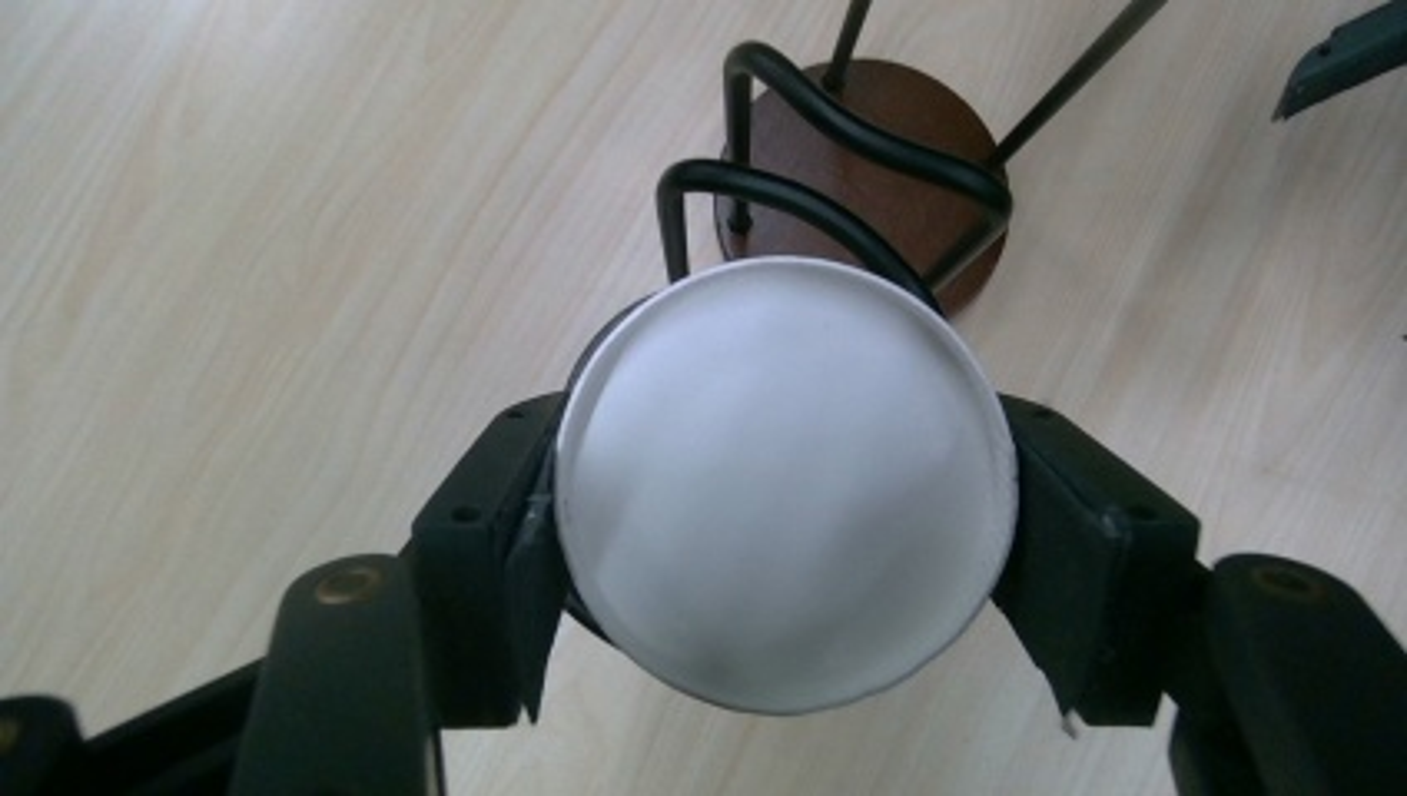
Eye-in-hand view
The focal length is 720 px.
depth of the top cup
Use meters.
Approximately 0.084 m
How wide must the gripper open to fit around the top cup, in meters?
Approximately 0.054 m
